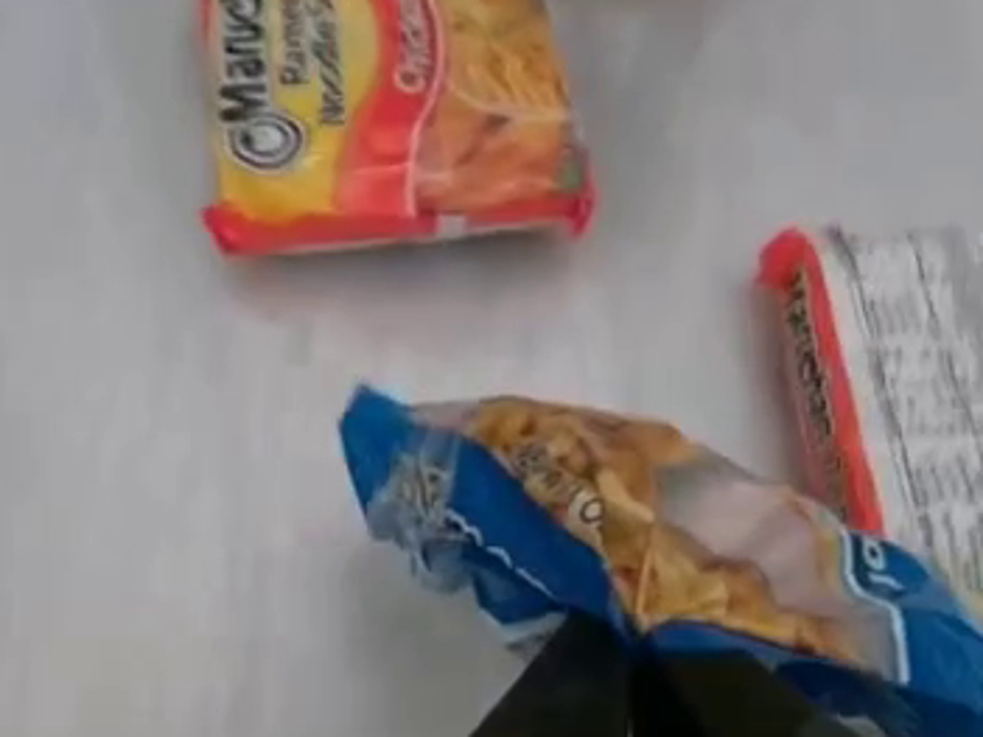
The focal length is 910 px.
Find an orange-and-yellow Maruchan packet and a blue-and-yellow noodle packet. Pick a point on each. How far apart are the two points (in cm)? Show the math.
Orange-and-yellow Maruchan packet: pixel (396, 135), depth ≈ 26.4 cm
Blue-and-yellow noodle packet: pixel (508, 528), depth ≈ 11.3 cm
Gap across the image ≈ 11.1 cm
Depth gap = 26.4 − 11.3 = 15.1 cm
Distance = √(gap across the image² + depth gap²) = √(11.1² + 15.1²) = 18.7 cm
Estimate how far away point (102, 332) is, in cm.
25.4
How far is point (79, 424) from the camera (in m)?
0.242
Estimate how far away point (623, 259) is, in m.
0.293
